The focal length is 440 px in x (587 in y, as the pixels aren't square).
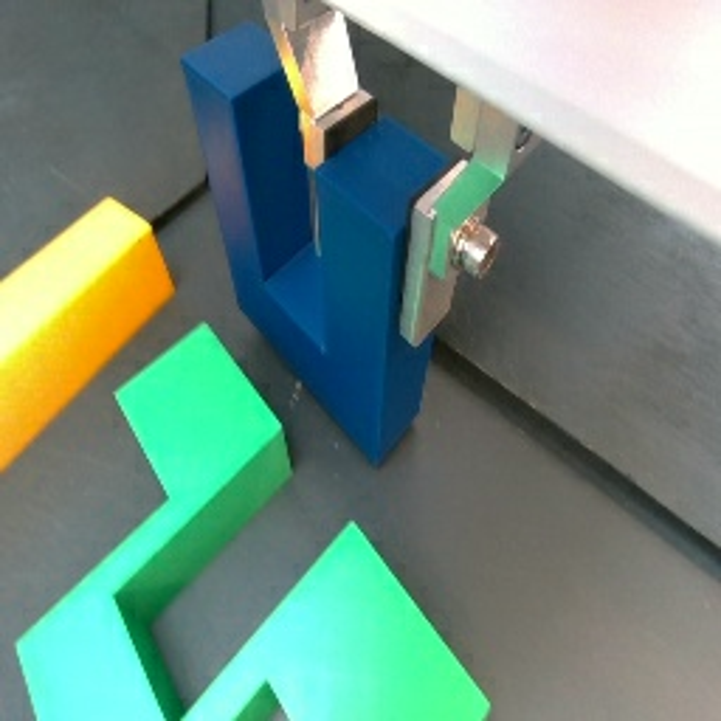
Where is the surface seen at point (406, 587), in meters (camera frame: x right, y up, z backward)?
(0.022, -0.066, -0.173)

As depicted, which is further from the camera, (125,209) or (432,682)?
(125,209)

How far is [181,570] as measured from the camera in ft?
0.551

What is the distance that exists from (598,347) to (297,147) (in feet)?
0.470

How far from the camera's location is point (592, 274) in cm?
18.9

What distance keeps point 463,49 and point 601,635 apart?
0.163 m

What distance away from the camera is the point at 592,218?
0.619 ft

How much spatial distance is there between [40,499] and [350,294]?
159 millimetres

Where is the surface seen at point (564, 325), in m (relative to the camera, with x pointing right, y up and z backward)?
(0.094, 0.013, -0.193)

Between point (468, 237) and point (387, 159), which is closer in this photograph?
point (468, 237)

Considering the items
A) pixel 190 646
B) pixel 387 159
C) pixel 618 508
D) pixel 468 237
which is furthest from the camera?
pixel 618 508

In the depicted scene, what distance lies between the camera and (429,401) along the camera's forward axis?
21.5 cm

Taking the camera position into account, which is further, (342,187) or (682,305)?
(682,305)

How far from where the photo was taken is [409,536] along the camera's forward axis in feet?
0.601

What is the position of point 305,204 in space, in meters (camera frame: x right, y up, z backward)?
(-0.022, 0.056, -0.206)

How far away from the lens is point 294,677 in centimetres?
13.2

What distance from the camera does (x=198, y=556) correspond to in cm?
17.2

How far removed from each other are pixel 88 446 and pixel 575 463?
22.6cm

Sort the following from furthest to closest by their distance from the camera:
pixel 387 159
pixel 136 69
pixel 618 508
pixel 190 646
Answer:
pixel 136 69 → pixel 618 508 → pixel 190 646 → pixel 387 159

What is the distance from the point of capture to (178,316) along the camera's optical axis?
0.813 ft

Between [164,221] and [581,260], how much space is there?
24.7cm

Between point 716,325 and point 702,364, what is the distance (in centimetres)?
1.2

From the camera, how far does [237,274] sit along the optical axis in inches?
8.90
